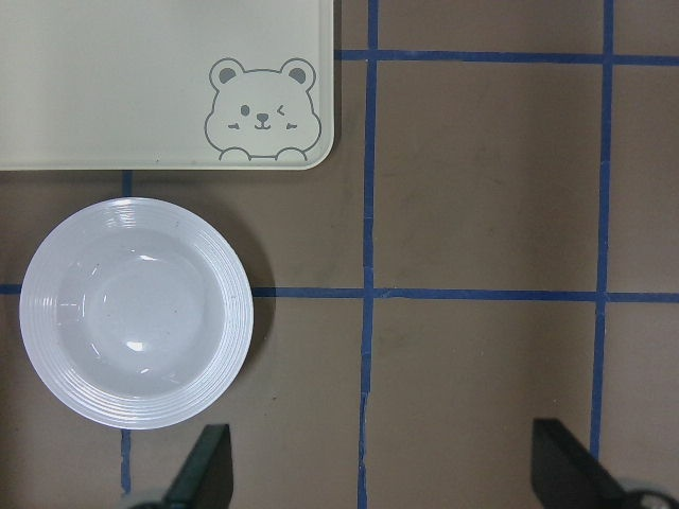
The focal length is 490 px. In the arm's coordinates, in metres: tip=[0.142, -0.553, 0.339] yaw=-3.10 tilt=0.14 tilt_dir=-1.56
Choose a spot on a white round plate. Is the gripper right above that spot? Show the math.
White round plate: pixel (138, 297)
Where the gripper would land: (353, 319)
Gap right in the image ≈ -0.217 m
Gap up in the image ≈ 0.029 m
Image right, in the arm's axes = (cos(yaw), sin(yaw)) = (cos(-3.10), sin(-3.10)) = (-0.999, -0.042)
Image up, in the arm's axes = (-sin(yaw), cos(yaw)) = (0.042, -0.999)
Move = gap right × image right + gap up × image up = -0.217 × (-0.999, -0.042) + 0.029 × (0.042, -0.999) = (0.218, -0.020) m
Goal = tip + move = (0.142, -0.553) + (0.218, -0.020) = (0.360, -0.573) m
Length of the move = √(0.218² + (-0.020)²) = 0.219 m
Lined up (within 0.02 m)? 0.219 ≥ 0.02, so no
